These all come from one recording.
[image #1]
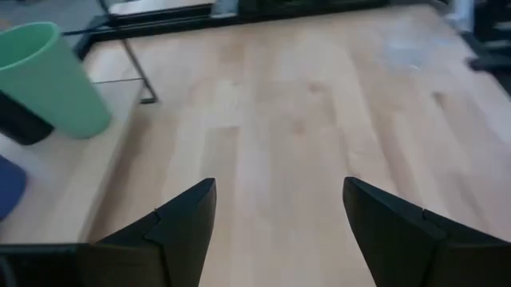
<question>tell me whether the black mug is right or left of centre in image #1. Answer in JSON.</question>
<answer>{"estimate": "left"}</answer>
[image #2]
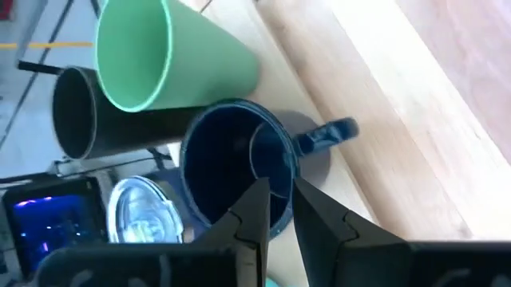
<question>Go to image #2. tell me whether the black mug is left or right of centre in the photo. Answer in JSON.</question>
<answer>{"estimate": "left"}</answer>
